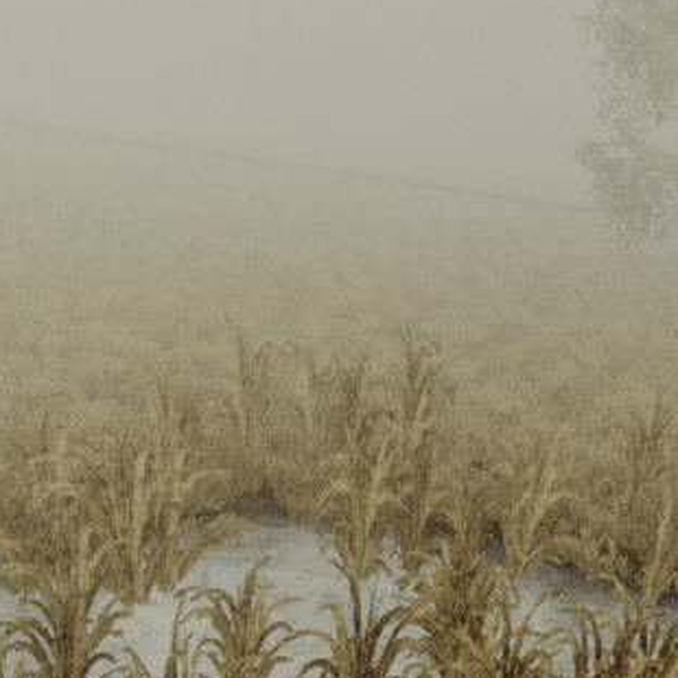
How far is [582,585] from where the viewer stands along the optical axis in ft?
21.0

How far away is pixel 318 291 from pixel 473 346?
459 cm

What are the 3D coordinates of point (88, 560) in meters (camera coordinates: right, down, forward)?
(-1.93, 1.78, 5.74)

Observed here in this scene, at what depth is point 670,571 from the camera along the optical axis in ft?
19.5

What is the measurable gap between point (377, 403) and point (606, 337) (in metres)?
6.30

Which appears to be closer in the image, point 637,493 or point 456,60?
point 637,493

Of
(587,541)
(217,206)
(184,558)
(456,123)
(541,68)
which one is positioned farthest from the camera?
(456,123)

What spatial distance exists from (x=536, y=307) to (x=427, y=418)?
31.1 ft

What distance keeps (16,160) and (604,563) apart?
28041mm

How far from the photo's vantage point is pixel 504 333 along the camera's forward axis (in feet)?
45.2

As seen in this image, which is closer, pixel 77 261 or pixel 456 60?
pixel 77 261

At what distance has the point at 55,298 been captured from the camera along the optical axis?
12.6m

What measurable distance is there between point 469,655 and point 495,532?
288 cm

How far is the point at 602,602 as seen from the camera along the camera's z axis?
616cm

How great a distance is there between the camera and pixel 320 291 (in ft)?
52.3

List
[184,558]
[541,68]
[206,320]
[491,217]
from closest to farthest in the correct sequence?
[184,558]
[206,320]
[491,217]
[541,68]

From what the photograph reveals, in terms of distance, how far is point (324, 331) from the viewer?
41.2ft

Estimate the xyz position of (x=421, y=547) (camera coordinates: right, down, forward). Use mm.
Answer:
(804, 2045, 6589)

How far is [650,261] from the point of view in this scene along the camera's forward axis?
21.6 m

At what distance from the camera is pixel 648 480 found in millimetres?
6765

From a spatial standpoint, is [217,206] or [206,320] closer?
[206,320]
